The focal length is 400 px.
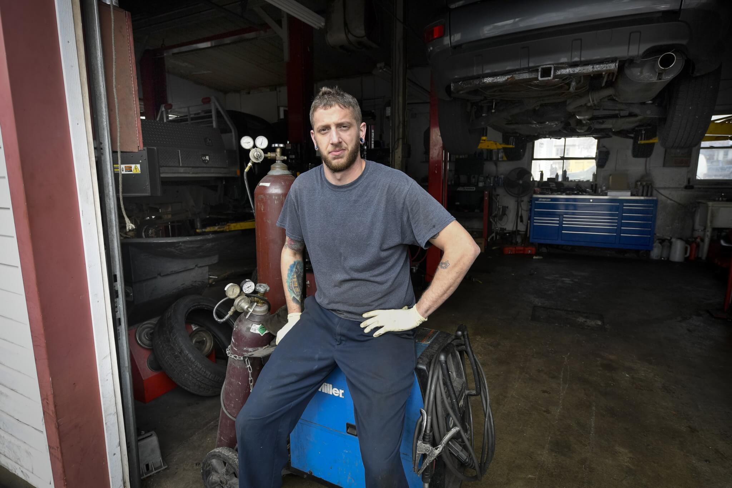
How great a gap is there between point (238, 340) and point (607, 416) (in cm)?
192

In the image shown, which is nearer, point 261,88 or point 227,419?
point 227,419

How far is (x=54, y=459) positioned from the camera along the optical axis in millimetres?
1425

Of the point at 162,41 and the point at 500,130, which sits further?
the point at 162,41

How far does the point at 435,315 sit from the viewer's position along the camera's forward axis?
3576mm

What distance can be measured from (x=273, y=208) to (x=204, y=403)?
4.02 ft

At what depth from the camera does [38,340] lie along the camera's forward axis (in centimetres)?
135

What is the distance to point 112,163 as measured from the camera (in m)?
1.44

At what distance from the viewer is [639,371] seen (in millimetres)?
2600

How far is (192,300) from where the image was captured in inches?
94.5

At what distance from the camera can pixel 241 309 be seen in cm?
171

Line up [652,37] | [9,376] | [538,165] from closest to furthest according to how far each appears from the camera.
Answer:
[9,376], [652,37], [538,165]

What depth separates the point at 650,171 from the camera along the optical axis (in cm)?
648

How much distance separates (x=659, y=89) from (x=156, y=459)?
11.0 feet

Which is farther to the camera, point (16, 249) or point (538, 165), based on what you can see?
point (538, 165)

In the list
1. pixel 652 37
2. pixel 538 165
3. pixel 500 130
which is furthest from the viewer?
pixel 538 165

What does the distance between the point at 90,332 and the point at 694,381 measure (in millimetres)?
3217

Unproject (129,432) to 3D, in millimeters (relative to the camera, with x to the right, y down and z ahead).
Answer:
(-945, 754, 1606)

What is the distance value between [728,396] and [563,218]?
416 cm

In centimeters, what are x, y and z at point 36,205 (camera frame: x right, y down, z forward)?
(-103, -12, 126)

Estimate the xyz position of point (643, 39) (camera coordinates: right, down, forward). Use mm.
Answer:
(1337, -989, 1941)

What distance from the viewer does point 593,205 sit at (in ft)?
19.5

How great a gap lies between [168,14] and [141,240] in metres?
4.37
